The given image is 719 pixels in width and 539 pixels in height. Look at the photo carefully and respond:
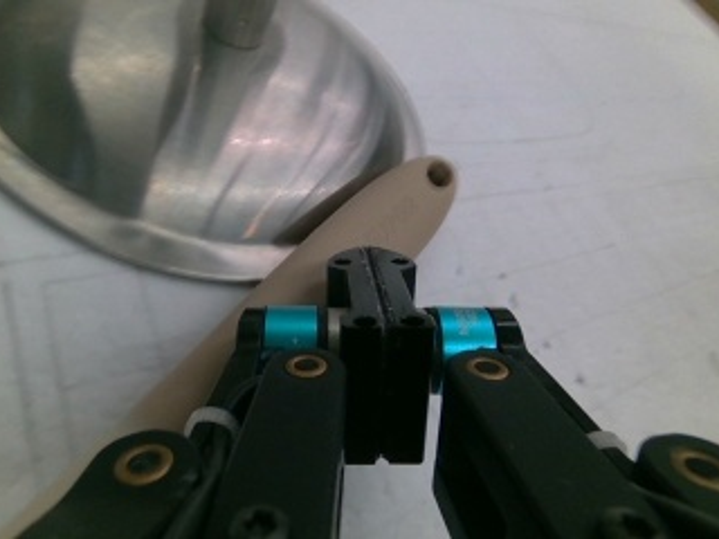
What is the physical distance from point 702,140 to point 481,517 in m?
0.33

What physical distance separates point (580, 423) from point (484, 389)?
1.2 centimetres

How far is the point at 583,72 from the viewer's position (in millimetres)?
289

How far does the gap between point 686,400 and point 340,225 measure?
0.14 m

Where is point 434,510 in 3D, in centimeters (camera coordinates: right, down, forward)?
(1.7, 5.5, 11.3)

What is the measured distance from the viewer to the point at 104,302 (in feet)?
0.34

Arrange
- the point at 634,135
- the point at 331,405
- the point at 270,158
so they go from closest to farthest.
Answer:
1. the point at 331,405
2. the point at 270,158
3. the point at 634,135

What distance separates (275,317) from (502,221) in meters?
0.12

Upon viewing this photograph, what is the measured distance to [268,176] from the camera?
13.5 centimetres

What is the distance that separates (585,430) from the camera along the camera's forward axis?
0.207ft

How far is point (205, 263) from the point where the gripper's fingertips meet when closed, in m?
0.04

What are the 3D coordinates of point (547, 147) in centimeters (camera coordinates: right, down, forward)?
(8.3, -5.5, 22.5)

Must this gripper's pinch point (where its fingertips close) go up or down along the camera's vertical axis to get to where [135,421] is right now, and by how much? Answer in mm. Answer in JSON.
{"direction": "down", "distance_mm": 18}

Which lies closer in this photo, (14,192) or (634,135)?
(14,192)

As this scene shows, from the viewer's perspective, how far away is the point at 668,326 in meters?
0.19

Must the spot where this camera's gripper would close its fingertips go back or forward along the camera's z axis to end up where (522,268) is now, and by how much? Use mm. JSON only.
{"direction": "forward", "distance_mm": 59}

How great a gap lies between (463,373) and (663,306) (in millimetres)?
166

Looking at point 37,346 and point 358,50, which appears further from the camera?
point 358,50

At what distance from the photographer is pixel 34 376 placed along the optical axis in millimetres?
90

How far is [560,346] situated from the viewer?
16.1 centimetres

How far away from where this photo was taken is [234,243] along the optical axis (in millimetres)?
122

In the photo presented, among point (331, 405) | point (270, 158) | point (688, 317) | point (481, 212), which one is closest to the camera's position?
point (331, 405)

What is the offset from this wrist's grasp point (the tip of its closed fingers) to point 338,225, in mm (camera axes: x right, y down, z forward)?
(-6, -18, 7)

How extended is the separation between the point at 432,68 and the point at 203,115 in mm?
124

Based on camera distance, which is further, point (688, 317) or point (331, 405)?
point (688, 317)

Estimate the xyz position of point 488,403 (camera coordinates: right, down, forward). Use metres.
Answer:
(0.016, 0.017, 0.063)

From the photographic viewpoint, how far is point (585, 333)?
169 millimetres
